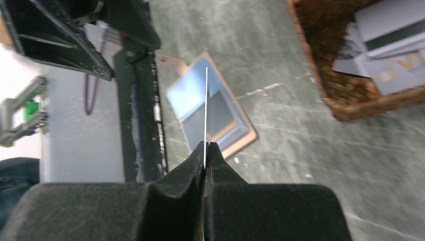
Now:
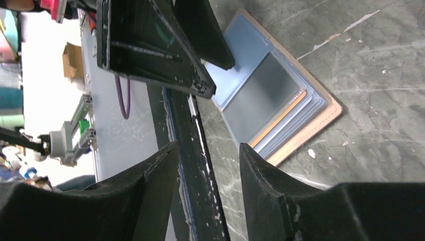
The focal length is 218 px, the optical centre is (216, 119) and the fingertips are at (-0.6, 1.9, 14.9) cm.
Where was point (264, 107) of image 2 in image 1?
[211, 125]
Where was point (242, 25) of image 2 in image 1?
[204, 64]
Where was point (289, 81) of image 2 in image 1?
[228, 112]
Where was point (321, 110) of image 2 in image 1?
[244, 134]
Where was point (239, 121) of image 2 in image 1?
[193, 132]
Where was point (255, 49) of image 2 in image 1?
[211, 84]
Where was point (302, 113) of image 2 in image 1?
[234, 134]
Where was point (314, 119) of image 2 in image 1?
[241, 139]
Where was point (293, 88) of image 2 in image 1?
[230, 117]
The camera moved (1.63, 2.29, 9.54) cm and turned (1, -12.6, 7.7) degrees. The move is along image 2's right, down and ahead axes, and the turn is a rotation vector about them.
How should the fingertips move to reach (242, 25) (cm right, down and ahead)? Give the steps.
Match in image 1: (204, 64)
Lens distortion: small
Corrected for the turn = (204, 64) rotated by (-1, 12.6, -7.7) degrees = (245, 66)
Parallax in y = 66 − 25 = 41 px
Pixels from centre = 66 − 119 = -53 px
Depth = (focal length × move down − pixels from centre × move ahead) / parallax = (218 × 2.29 − (-53) × 9.54) / 41 = (499.22 − (-505.62)) / 41 = 1004.84 / 41 = 24.5 cm
Right of the camera = (x − centre x) × depth / focal length = (242 − 216) × 24.5 / 218 = 2.9 cm
Down from the camera = (y − centre y) × depth / focal length = (25 − 119) × 24.5 / 218 = -10.6 cm
From the fingertips = (right, down, depth) − fingertips = (2.9, -10.6, 24.5) − (-0.6, 1.9, 14.9) = (3.5, -12.5, 9.6) cm
Would the fingertips close on that exact spot? no
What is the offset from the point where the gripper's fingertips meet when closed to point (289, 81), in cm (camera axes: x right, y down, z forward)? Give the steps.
Match in image 1: (228, 112)
Lens distortion: small
Corrected for the turn = (228, 112) rotated by (-1, 12.6, -7.7) degrees = (276, 111)
Parallax in y = 111 − 81 = 30 px
Pixels from centre = 111 − 119 = -8 px
Depth = (focal length × move down − pixels from centre × move ahead) / parallax = (218 × 2.29 − (-8) × 9.54) / 30 = (499.22 − (-76.32)) / 30 = 575.54 / 30 = 19.2 cm
Right of the camera = (x − centre x) × depth / focal length = (289 − 216) × 19.2 / 218 = 6.4 cm
Down from the camera = (y − centre y) × depth / focal length = (81 − 119) × 19.2 / 218 = -3.3 cm
From the fingertips = (right, down, depth) − fingertips = (6.4, -3.3, 19.2) − (-0.6, 1.9, 14.9) = (7.0, -5.2, 4.3) cm
Would the fingertips close on that exact spot? no
